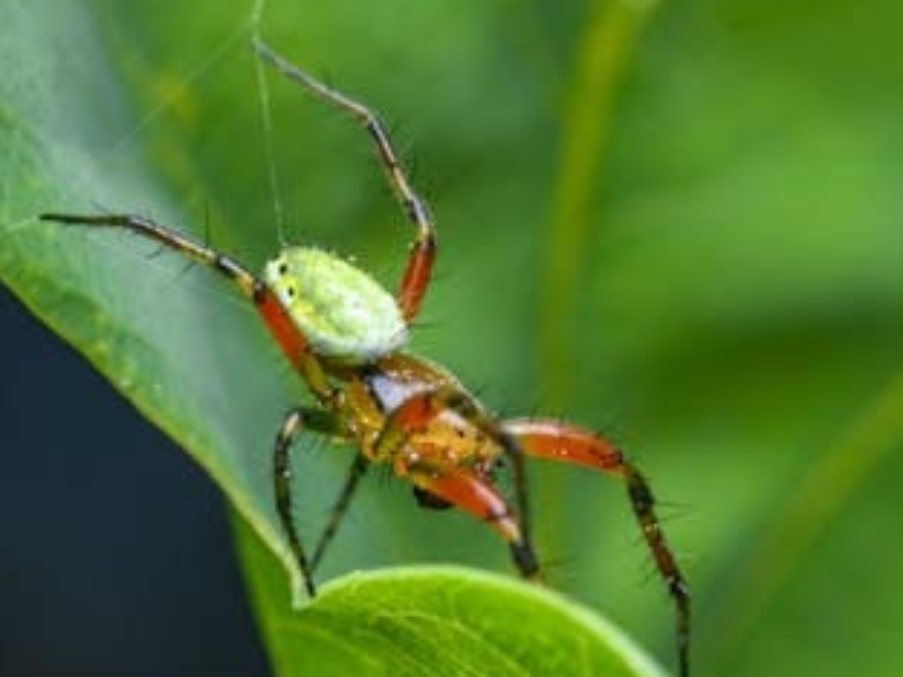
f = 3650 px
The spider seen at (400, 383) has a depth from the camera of six centimetres.
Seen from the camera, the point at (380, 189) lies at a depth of six centimetres.
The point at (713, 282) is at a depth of six centimetres.
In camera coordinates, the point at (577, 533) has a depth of six centimetres.
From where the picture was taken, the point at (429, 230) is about six centimetres away.
